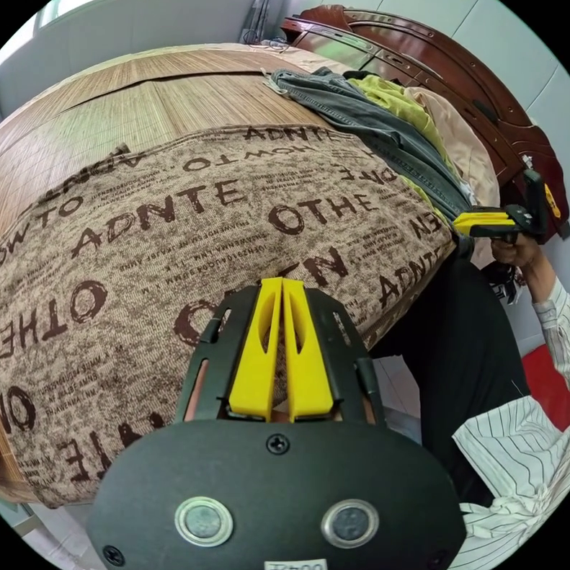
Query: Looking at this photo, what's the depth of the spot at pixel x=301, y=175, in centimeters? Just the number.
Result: 28.0
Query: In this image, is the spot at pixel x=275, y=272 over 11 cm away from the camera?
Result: yes
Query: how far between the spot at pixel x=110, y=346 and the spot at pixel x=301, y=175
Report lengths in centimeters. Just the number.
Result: 31.4
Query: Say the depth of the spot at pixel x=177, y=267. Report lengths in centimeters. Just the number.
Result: 17.1
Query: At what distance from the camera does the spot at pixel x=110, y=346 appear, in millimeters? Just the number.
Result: 125
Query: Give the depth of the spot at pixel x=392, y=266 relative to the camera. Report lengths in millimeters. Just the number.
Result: 239
